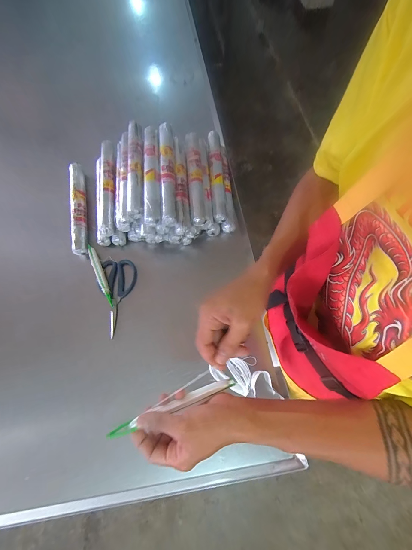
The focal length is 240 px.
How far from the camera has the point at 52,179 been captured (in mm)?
1124

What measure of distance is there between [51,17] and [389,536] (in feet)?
6.102

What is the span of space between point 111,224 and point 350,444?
58.9 cm

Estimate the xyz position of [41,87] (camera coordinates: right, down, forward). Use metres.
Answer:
(-0.466, -0.529, 0.684)

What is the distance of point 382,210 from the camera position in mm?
231

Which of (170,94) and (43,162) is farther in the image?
(43,162)

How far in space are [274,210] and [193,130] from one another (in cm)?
77.4

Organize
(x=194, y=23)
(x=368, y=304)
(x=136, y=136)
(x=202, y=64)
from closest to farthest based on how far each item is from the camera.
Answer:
(x=368, y=304)
(x=136, y=136)
(x=202, y=64)
(x=194, y=23)

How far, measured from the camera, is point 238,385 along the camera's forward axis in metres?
0.513

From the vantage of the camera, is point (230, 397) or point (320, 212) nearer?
point (230, 397)

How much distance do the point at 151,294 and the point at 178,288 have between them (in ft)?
0.279

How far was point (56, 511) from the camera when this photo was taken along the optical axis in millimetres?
437

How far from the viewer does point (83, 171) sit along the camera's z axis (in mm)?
697

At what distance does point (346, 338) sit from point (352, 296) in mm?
50

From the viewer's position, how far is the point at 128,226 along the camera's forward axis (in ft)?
1.944

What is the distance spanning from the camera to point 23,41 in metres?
0.498

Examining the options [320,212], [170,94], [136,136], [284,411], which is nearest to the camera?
[284,411]

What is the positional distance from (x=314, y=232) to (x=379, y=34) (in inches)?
7.36

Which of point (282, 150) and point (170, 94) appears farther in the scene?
point (282, 150)

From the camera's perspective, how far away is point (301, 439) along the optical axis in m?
0.274

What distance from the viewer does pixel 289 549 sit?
39.59 inches

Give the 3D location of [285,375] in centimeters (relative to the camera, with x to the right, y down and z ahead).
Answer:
(16.0, 20.2, 48.8)

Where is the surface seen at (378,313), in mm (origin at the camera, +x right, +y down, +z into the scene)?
(187, 42, 261)
